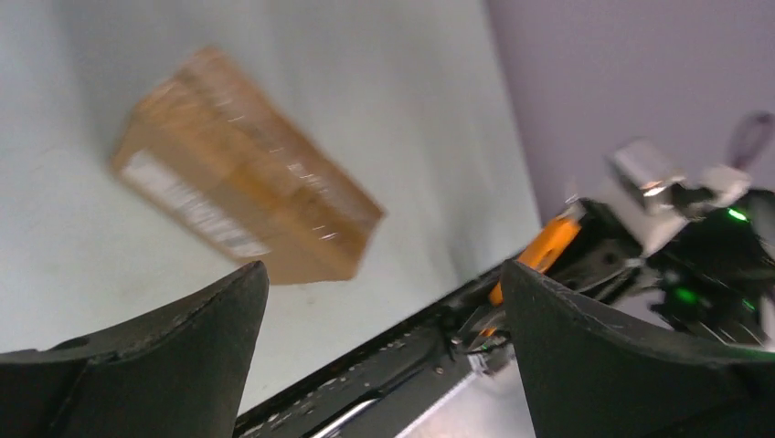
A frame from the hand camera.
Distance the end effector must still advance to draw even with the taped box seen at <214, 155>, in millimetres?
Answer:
122
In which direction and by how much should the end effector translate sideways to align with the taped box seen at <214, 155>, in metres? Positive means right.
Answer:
-0.116
